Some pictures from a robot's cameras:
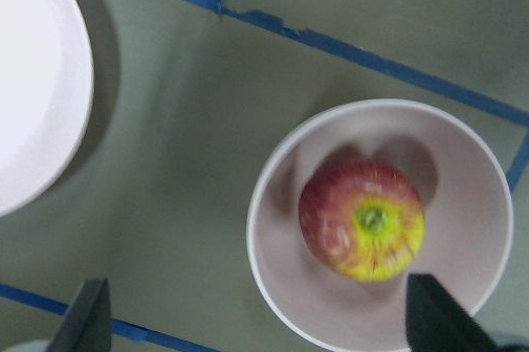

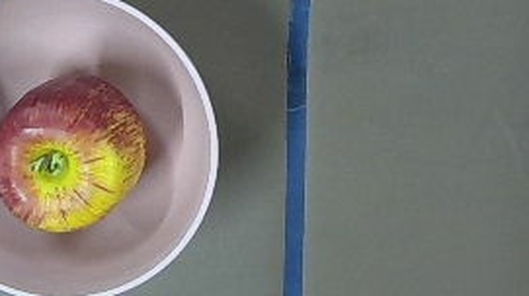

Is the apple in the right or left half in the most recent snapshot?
left
